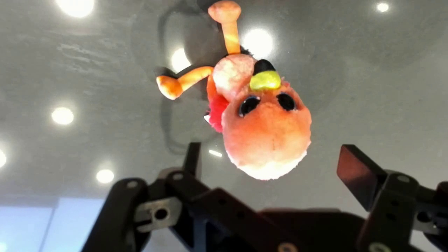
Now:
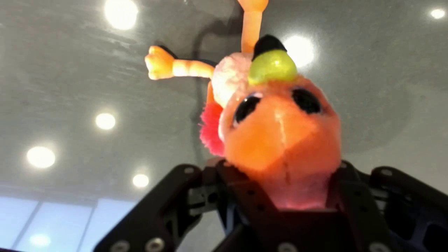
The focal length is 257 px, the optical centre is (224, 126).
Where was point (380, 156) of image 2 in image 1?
[324, 148]
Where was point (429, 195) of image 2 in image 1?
on the gripper
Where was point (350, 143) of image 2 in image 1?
hidden
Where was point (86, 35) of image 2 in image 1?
[60, 56]
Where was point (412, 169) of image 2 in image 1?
hidden
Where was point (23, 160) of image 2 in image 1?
out of view
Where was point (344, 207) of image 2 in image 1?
on the gripper
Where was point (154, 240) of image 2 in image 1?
on the gripper
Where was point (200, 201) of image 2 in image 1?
on the gripper
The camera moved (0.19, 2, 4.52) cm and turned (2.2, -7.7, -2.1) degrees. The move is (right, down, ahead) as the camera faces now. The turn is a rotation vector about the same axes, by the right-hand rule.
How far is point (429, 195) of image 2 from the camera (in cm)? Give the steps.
Same point in image 1: it moves with the camera, so can't triangulate
Estimated depth ≈ 10.4 cm
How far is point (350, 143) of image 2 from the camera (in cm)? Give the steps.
Same point in image 1: hidden, so can't triangulate
Estimated depth ≈ 37.7 cm
